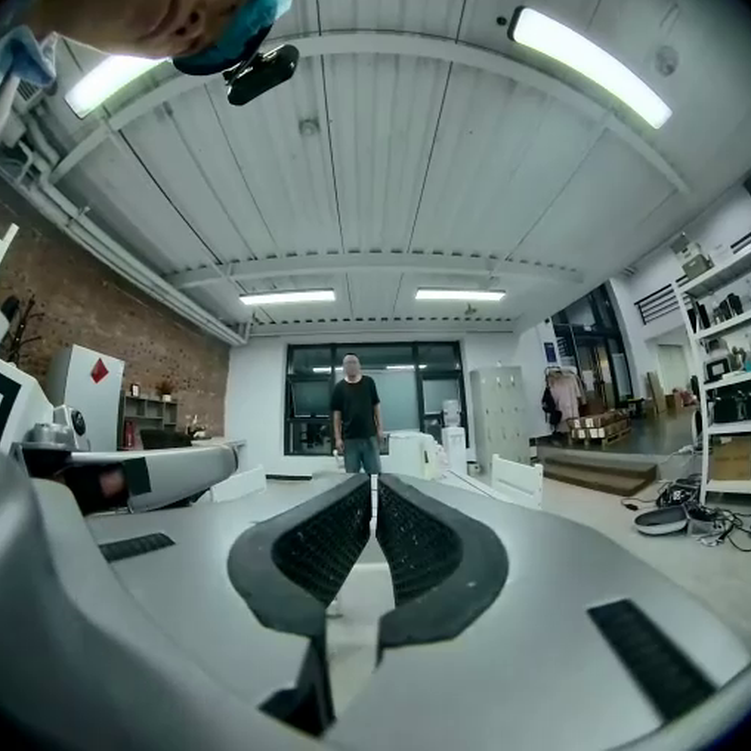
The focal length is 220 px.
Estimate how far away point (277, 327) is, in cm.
413.1
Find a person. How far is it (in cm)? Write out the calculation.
Pixel: (358, 410)
Opposite edges: (332, 416), (379, 413)
Apparent size = sqrt((379 - 332)**2 + (416 - 413)**2) = 47 px
Actual size ~ 50.8 cm
Depth = focal length * actual size / apparent size = 220 * 50.8 / 47 = 237.8 cm
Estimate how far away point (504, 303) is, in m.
3.571
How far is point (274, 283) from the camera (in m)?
2.824
